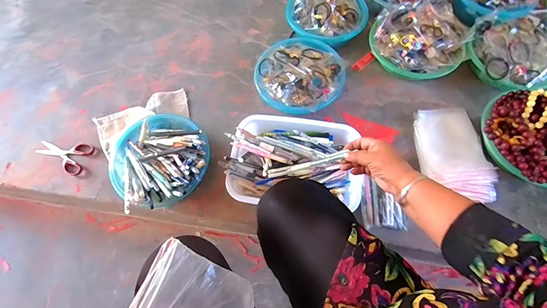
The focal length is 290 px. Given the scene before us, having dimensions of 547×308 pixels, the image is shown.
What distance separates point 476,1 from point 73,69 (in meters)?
1.18

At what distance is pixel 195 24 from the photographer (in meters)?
0.92

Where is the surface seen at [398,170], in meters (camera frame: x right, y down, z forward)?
(0.197, 0.027, 0.455)

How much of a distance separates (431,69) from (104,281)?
1.08 m

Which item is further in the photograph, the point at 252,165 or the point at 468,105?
the point at 468,105

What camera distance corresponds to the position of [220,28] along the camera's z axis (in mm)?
910

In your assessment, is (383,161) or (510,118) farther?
(510,118)

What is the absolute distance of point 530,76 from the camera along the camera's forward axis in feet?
2.32

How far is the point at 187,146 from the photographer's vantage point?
2.018ft

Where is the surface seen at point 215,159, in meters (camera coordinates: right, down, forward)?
(-0.148, 0.014, 0.736)

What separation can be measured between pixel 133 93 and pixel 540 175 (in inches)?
39.03

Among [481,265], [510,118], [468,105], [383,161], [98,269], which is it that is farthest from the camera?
[98,269]

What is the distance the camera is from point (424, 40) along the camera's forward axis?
70.9 centimetres

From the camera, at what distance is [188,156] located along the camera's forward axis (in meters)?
0.62

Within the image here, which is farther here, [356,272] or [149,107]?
[149,107]

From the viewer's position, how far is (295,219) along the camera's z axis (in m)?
0.43

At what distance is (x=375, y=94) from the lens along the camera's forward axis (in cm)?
79.8

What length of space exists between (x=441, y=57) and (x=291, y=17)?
1.341ft

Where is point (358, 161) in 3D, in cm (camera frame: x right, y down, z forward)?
(14.9, 1.3, 50.8)

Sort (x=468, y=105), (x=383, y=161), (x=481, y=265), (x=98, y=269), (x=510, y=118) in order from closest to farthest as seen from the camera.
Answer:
(x=481, y=265)
(x=383, y=161)
(x=510, y=118)
(x=468, y=105)
(x=98, y=269)

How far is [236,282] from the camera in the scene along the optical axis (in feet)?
1.08

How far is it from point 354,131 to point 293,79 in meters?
0.19

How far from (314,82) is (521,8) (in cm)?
63.5
